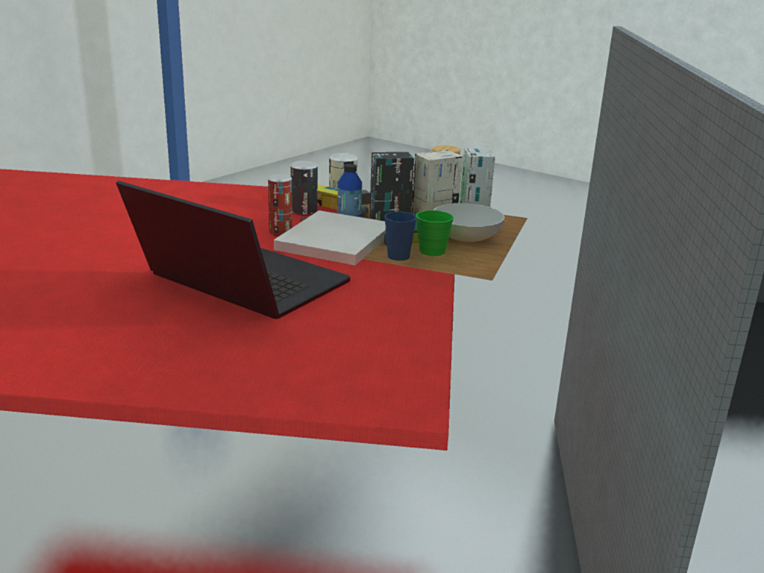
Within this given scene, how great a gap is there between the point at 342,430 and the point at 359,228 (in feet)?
2.450

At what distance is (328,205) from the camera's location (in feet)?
6.493

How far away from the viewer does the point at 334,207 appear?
1.971 meters

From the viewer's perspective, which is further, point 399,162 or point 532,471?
point 532,471

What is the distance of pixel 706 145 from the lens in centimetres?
113.3

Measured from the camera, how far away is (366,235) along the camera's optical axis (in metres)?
1.740

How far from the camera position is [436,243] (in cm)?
169.2

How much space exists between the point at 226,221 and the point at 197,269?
188 mm

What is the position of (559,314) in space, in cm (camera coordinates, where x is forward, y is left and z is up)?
(303.4, -68.5, -10.8)

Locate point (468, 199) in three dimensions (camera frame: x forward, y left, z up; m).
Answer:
(1.893, -0.208, 0.210)

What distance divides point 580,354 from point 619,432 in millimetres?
498

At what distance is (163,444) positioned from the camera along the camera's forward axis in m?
2.175

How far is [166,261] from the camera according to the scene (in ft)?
4.924

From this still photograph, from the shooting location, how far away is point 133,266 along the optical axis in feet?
5.230

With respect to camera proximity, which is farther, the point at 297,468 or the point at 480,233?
the point at 297,468

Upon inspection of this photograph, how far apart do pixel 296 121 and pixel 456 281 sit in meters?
2.144

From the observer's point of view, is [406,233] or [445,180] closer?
[406,233]
